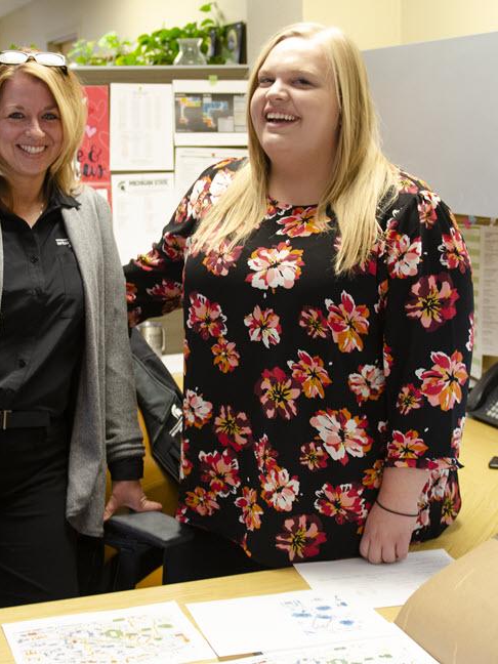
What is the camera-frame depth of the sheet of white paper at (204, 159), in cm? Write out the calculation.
Opposite edges: (175, 154), (246, 154)
True size across the line of sight ≈ 25.1 cm
Apparent size = 246 − 175 = 71 px
Focal length ≈ 930 px
Distance = focal length × true size ÷ apparent size = 930 × 25.1 ÷ 71 = 328.8 cm
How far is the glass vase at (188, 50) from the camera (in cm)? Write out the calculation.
Opposite edges: (173, 61), (206, 61)
True size across the line of sight ≈ 11.6 cm
Apparent size = 206 − 173 = 33 px
Distance = focal length × true size ÷ apparent size = 930 × 11.6 ÷ 33 = 326.9 cm
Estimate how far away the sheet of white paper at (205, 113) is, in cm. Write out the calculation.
Opposite edges: (173, 113), (246, 113)
True size across the line of sight ≈ 25.0 cm
Apparent size = 246 − 173 = 73 px
Distance = focal length × true size ÷ apparent size = 930 × 25.0 ÷ 73 = 318.5 cm
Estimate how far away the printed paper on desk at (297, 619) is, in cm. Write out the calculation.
Opposite edges: (200, 631), (373, 609)
True size across the line of sight ≈ 27.9 cm
Apparent size = √((373 − 200)² + (631 − 609)²) = 174 px
Distance = focal length × true size ÷ apparent size = 930 × 27.9 ÷ 174 = 149.1 cm
